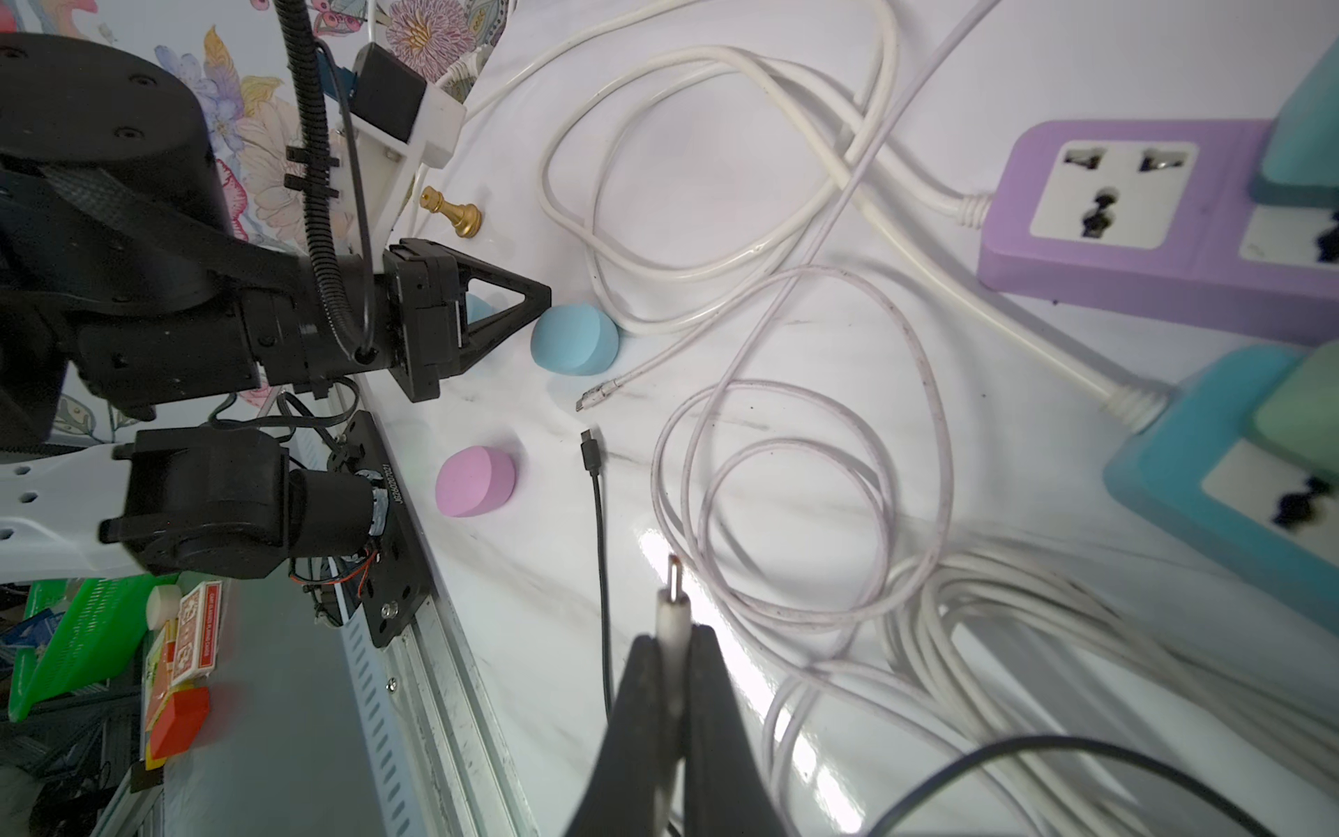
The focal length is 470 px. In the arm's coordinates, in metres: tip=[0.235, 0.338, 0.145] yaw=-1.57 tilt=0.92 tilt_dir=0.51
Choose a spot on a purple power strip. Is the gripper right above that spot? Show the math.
Purple power strip: at (1183, 280)
Spot straight below the gripper: (809, 616)
Offset right in the picture ≈ 0.123 m
Offset up in the picture ≈ 0.095 m
Picture right, in the arm's axes = (cos(yaw), sin(yaw)) = (cos(-1.57), sin(-1.57)) = (0.001, -1.000)
Picture up, in the arm's axes = (-sin(yaw), cos(yaw)) = (1.000, 0.001)
Move = offset right × picture right + offset up × picture up = 0.123 × (0.001, -1.000) + 0.095 × (1.000, 0.001) = (0.095, -0.123) m
Target = tip + move = (0.235, 0.338) + (0.095, -0.123) = (0.330, 0.215) m
Distance to move = √(0.095² + (-0.123)²) = 0.155 m
Lined up (within 0.02 m)? 0.155 ≥ 0.02, so no
